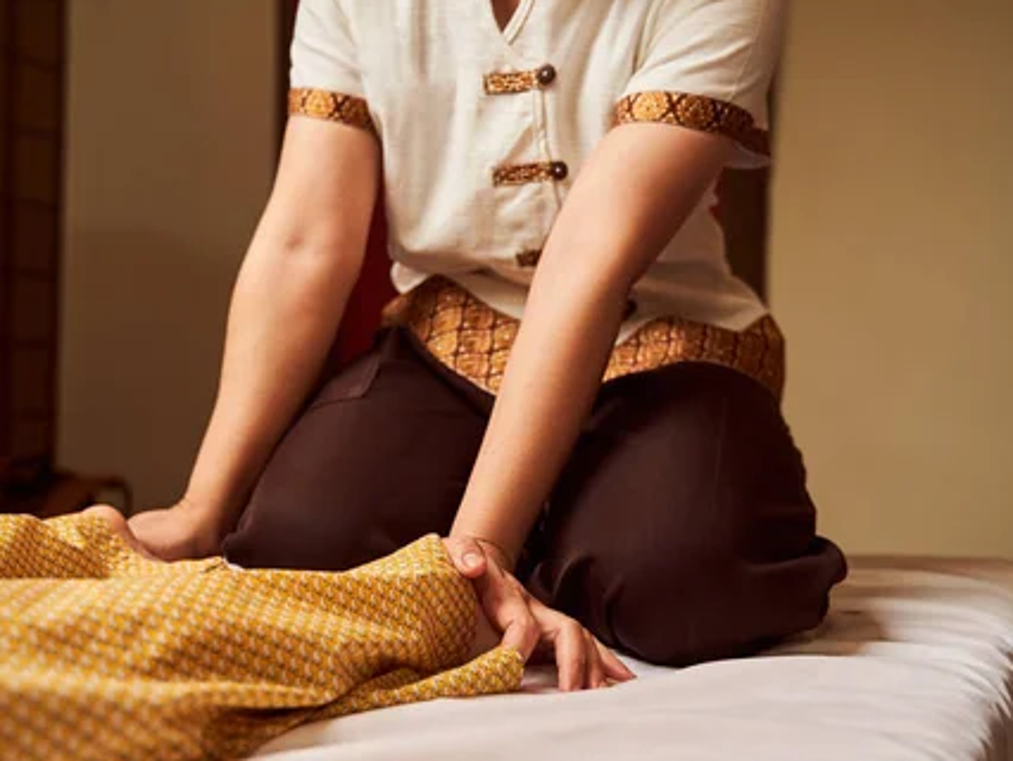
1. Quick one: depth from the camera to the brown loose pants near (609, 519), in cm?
178.2 cm
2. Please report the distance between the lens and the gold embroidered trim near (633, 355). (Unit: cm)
200.5 cm
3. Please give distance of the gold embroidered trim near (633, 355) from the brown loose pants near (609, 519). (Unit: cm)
26.3 cm
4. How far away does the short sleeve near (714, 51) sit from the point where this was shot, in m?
1.881 m
